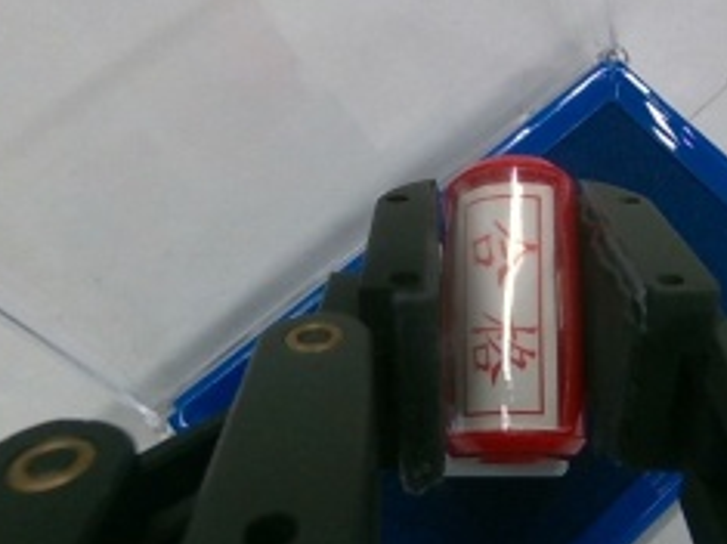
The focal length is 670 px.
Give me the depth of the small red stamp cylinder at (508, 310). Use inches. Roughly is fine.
About 4 in

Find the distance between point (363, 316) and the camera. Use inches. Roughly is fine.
About 3 in

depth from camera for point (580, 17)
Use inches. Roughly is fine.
About 7 in

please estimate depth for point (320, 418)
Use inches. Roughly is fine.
About 3 in

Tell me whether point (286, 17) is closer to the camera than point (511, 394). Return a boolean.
False

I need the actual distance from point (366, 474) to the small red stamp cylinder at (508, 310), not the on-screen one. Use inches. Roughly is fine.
About 2 in

